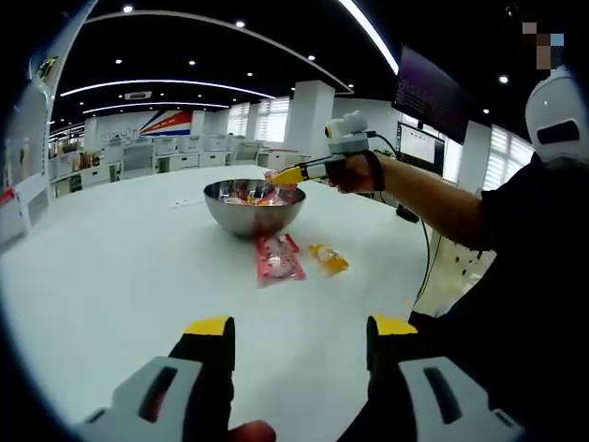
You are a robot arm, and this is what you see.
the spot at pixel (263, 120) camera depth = 558.0 cm
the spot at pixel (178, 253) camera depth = 29.6 cm
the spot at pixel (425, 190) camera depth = 30.1 cm
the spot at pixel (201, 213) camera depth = 46.8 cm
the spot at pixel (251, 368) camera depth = 14.5 cm
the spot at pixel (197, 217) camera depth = 43.9 cm
